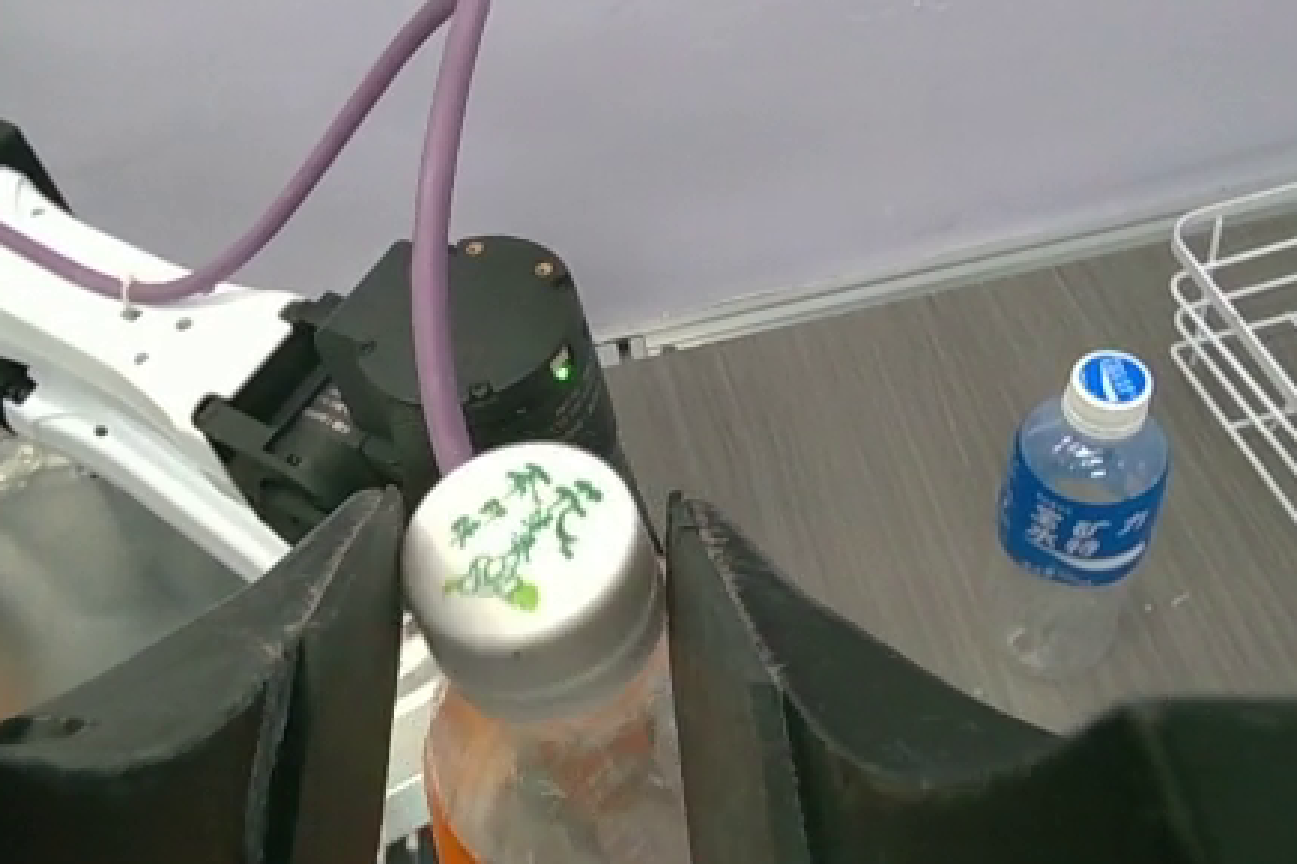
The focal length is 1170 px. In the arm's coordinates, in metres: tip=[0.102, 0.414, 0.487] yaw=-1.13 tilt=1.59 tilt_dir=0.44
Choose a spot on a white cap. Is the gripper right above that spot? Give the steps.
White cap: pixel (530, 560)
Spot straight below the gripper: (535, 522)
Gap right in the picture ≈ 0.001 m
Gap up in the picture ≈ -0.010 m
Picture right, in the arm's axes = (cos(yaw), sin(yaw)) = (cos(-1.13), sin(-1.13)) = (0.427, -0.904)
Picture up, in the arm's axes = (-sin(yaw), cos(yaw)) = (0.904, 0.427)
Move = gap right · picture right + gap up · picture up = 0.001 · (0.427, -0.904) + (-0.010) · (0.904, 0.427) = (-0.009, -0.005) m
Goal = tip + move = (0.102, 0.414) + (-0.009, -0.005) = (0.093, 0.409) m
Distance to move = √((-0.009)² + (-0.005)²) = 0.010 m
Lined up (within 0.02 m)? 0.010 < 0.02, so yes
